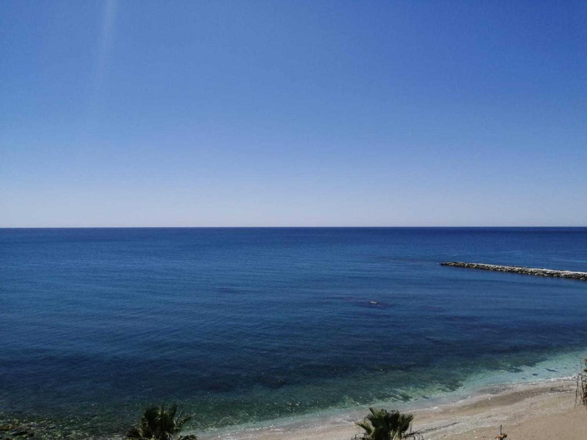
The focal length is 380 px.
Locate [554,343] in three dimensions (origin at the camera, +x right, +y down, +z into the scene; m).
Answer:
(28.13, 13.32, 41.06)

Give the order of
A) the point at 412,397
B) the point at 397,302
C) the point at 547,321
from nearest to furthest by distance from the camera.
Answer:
the point at 412,397
the point at 547,321
the point at 397,302

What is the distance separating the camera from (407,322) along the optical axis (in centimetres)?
4903

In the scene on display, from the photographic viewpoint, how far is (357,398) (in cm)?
2862

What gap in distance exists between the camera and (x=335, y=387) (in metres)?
30.4

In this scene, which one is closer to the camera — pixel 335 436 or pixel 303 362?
pixel 335 436

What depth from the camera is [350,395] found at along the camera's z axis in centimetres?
2908

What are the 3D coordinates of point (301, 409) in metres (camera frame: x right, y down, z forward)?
(0.54, 13.52, 27.16)

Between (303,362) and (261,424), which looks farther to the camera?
(303,362)

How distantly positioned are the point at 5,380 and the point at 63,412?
897 centimetres

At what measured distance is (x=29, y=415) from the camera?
25766 millimetres

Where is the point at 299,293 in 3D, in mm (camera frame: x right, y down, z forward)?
(1007, 13025, 67375)

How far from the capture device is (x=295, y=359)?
36.1 m

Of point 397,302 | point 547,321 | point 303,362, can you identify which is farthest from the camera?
point 397,302

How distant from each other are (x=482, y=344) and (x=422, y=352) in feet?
25.6

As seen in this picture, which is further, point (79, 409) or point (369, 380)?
point (369, 380)

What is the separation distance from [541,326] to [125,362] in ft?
159

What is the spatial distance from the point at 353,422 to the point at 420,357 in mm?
14398

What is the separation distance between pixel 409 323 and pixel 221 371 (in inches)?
1036

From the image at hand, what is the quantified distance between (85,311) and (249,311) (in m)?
23.0

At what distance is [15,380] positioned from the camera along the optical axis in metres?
31.0

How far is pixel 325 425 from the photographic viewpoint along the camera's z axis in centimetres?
2491

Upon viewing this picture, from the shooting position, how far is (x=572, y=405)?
26.0 m
